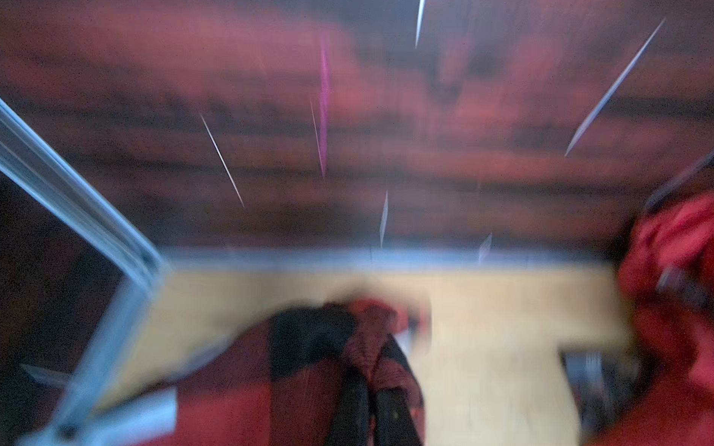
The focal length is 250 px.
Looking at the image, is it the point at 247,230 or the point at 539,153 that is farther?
the point at 247,230

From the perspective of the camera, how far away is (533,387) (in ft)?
1.284

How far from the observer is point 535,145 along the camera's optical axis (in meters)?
0.325

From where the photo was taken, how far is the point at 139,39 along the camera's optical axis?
0.752 ft

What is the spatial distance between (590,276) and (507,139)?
405mm

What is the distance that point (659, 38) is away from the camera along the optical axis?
0.770 feet

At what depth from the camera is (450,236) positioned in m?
0.482

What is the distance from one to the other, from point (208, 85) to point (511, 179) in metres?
0.401

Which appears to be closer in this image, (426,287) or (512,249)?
(426,287)

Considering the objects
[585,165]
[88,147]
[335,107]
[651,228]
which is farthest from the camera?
[651,228]

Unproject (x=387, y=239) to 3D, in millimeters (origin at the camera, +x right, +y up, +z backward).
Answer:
(60, -30, -479)

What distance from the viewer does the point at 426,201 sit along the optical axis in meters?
0.400

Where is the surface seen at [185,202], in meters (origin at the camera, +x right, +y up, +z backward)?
(-0.251, 0.028, -0.379)

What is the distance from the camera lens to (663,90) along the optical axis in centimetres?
27.4

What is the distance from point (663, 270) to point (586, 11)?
424mm

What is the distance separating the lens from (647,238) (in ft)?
1.418

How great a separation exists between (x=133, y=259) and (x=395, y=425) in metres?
0.572

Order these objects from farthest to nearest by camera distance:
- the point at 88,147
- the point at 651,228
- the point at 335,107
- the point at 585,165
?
the point at 651,228 > the point at 585,165 > the point at 88,147 > the point at 335,107

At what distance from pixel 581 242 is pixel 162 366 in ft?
2.597

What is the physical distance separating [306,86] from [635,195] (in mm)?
553

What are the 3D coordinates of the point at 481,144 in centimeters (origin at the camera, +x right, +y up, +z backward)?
(15.9, 9.4, -31.9)

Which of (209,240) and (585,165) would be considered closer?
(585,165)

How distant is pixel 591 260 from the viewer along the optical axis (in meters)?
0.530
